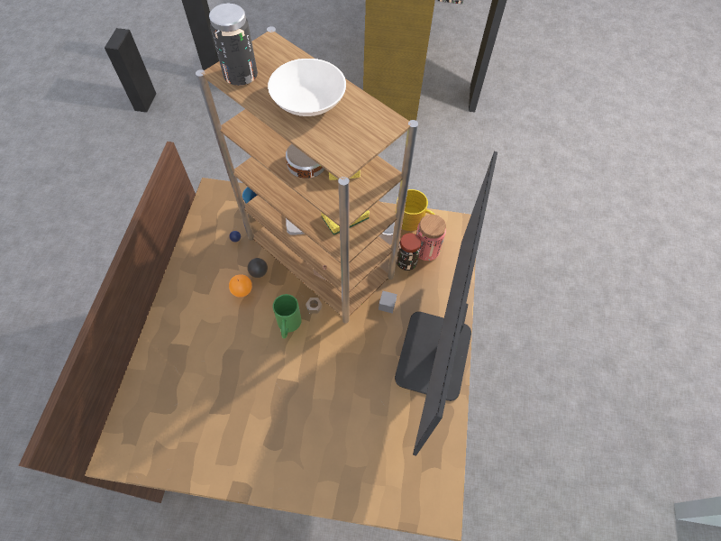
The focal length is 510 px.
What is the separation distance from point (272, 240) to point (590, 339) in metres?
1.459

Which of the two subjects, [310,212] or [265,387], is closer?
[310,212]

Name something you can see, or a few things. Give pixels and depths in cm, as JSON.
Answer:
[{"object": "jar", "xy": [408, 252], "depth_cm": 138.3}, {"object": "bowl", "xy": [306, 87], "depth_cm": 97.8}, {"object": "ball", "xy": [257, 268], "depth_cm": 140.8}]

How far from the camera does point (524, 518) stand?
1.823 metres

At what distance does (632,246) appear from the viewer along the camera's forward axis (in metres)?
2.399

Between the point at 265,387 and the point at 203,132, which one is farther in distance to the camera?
the point at 203,132

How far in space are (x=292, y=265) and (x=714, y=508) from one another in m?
1.566

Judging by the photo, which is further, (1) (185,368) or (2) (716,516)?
(2) (716,516)

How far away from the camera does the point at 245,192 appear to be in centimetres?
151.0

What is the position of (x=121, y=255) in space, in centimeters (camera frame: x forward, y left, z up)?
(132.1, 62.4, 3.9)

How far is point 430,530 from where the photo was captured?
114.6 centimetres

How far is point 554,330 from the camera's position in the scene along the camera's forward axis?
2.182 meters

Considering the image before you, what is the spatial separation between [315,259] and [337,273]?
7.1cm

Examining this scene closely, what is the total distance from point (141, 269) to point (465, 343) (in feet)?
3.034

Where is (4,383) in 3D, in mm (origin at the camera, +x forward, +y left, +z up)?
(2024, 1420, -452)

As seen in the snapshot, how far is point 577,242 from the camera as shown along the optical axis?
2403 mm

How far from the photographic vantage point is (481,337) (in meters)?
2.159

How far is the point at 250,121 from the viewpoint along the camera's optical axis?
3.734ft
